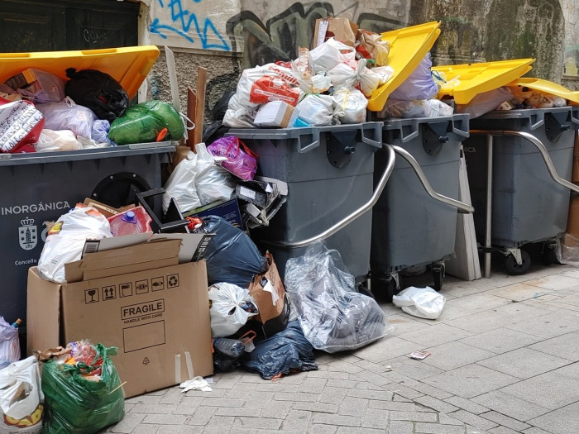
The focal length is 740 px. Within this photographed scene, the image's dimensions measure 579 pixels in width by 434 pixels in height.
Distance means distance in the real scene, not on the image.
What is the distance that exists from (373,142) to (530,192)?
5.81 feet

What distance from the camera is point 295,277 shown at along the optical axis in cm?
450

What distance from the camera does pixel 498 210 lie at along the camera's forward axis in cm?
608

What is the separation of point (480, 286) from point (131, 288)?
3214 mm

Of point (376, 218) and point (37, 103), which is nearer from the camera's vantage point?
point (37, 103)

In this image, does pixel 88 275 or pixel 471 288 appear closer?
pixel 88 275

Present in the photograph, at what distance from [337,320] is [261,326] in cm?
44

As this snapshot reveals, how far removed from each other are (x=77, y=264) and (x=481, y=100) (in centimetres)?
374

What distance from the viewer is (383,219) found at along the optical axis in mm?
5271

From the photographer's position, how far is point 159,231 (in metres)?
3.99

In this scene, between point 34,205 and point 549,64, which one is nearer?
point 34,205

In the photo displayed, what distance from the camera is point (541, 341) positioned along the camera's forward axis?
4524 millimetres

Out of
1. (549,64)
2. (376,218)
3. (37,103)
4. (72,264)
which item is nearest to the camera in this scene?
(72,264)

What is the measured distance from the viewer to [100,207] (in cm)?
385

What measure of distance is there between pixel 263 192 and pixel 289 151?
0.30 metres

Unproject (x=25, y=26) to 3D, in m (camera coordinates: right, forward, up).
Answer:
(-1.93, 5.33, 1.39)

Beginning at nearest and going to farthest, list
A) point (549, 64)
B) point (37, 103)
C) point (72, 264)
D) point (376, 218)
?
point (72, 264) < point (37, 103) < point (376, 218) < point (549, 64)

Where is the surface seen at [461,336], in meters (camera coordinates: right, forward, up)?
(1.05, 4.63, -0.73)

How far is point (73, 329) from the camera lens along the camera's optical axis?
136 inches

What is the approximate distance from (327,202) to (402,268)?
2.85 ft

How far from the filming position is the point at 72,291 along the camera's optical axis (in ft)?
11.2

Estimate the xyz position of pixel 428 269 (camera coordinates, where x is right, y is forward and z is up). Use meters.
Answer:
(1.10, 6.02, -0.42)

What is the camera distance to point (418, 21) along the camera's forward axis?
7.75 metres
